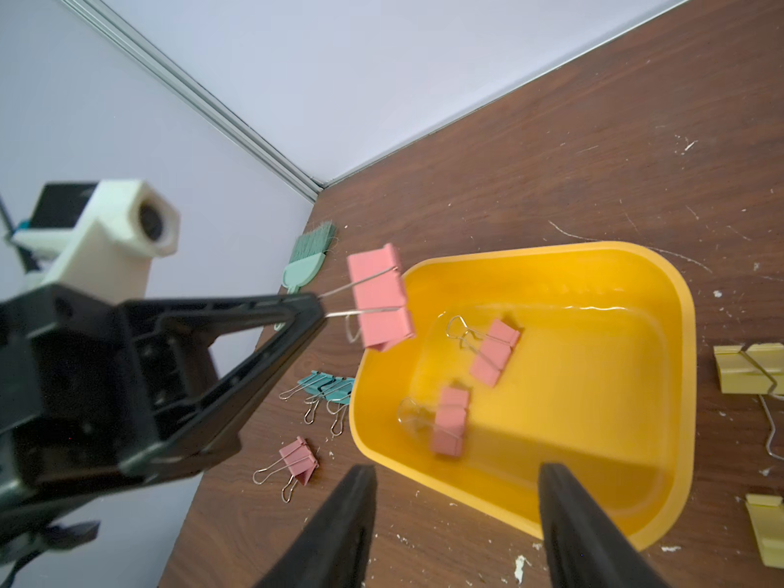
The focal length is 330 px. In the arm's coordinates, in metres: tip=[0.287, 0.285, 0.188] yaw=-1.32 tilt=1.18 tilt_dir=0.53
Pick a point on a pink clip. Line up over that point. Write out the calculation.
Pink clip: pixel (386, 327)
Spot straight below the gripper: (592, 525)
Offset right in the picture: about -0.054 m
Offset up in the picture: about 0.080 m
Picture right, in the arm's axes = (cos(yaw), sin(yaw)) = (cos(-1.32), sin(-1.32)) = (0.248, -0.969)
Picture up, in the arm's axes = (-sin(yaw), cos(yaw)) = (0.969, 0.248)
Move = offset right * picture right + offset up * picture up = -0.054 * (0.248, -0.969) + 0.080 * (0.969, 0.248) = (0.064, 0.072) m
Goal = tip + move = (0.287, 0.285) + (0.064, 0.072) = (0.351, 0.357) m
Length of the move = sqrt(0.064^2 + 0.072^2) = 0.096 m
Lined up to begin with (within 0.02 m)? 0.096 >= 0.02, so no
